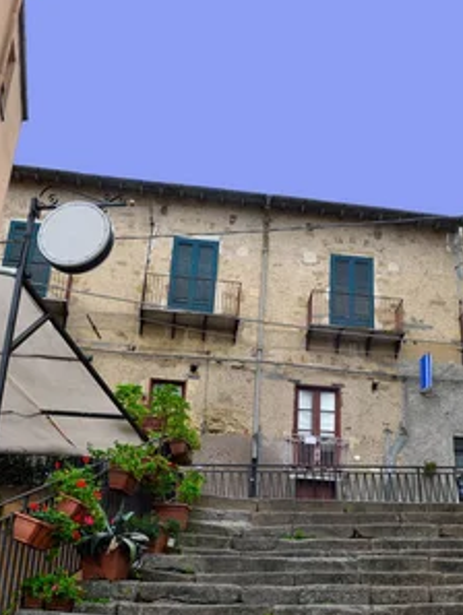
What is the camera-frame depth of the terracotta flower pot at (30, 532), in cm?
594.5
